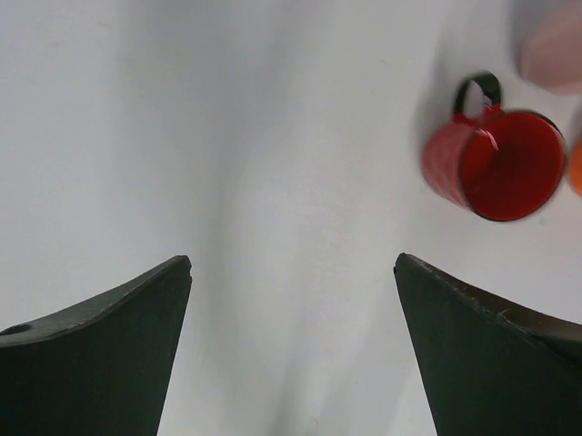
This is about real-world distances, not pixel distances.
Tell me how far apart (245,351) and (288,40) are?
324 mm

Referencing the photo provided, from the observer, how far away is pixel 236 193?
355 millimetres

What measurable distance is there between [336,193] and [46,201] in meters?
0.289

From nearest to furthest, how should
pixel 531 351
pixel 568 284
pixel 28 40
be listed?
pixel 531 351 < pixel 28 40 < pixel 568 284

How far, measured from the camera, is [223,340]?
1.292ft

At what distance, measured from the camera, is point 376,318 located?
1.296ft

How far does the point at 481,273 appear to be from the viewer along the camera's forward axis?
387 mm

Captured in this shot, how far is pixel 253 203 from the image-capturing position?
0.358 m

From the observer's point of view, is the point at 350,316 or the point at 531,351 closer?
the point at 531,351

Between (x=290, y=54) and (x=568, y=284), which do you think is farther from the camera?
(x=568, y=284)

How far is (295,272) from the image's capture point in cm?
37.8

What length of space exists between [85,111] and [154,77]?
7.3cm

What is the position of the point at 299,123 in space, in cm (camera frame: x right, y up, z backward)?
(0.4, 9.3, -34.1)

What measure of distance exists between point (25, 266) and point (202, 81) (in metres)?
0.265

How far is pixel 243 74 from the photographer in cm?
32.9

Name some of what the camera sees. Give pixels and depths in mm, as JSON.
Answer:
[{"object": "red mug", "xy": [496, 163], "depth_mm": 344}]

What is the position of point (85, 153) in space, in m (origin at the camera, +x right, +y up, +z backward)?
(-0.203, 0.065, -0.340)

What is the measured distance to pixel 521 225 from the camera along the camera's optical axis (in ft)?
1.231
